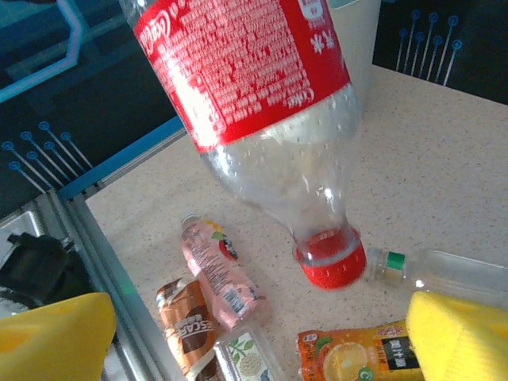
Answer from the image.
The Euclidean distance from the gripper fingertips to the pink-labelled plastic bottle at [236, 299] is 29.6 centimetres.
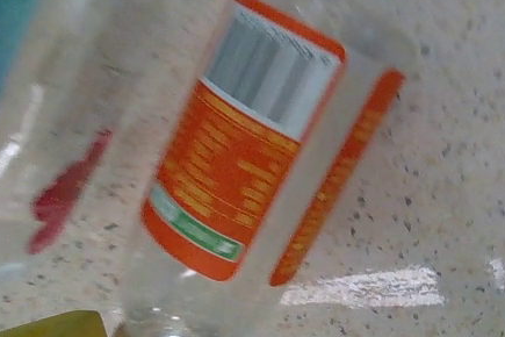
The Euclidean distance from the gripper fingertips to the plastic bottle at [293, 93] is 5.7 centimetres.
